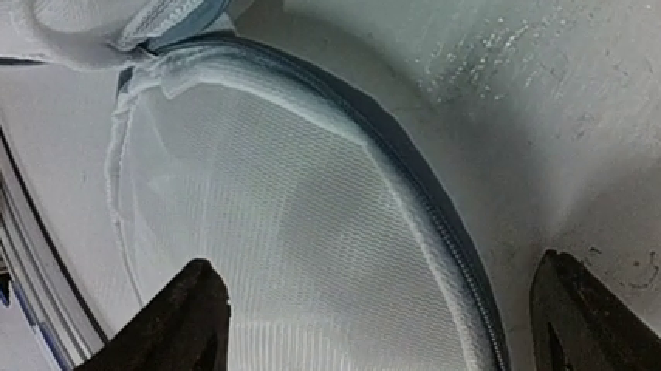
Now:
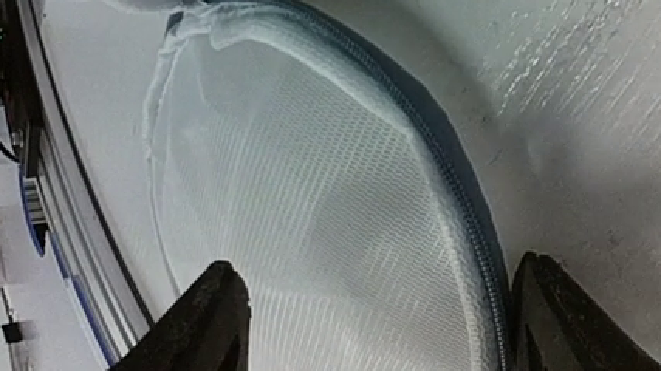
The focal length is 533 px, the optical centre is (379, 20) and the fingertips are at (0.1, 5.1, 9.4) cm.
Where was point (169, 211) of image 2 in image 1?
[144, 264]
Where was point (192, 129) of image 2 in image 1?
[156, 179]
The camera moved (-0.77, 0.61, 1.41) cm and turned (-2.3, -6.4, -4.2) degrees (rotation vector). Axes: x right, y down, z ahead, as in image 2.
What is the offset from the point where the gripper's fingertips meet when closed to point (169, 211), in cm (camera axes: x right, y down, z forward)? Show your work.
In image 1: (144, 264)
Lens distortion: too large to triangulate
Depth ≈ 17.2 cm
Right of the camera ≈ -7.5 cm
Down from the camera ≈ 6.8 cm
From the fingertips = (right, down, depth) - fingertips = (-7.5, 6.8, 17.2) - (0.1, 5.1, 9.4) = (-7.6, 1.7, 7.8) cm
Is that point where the fingertips would close? no
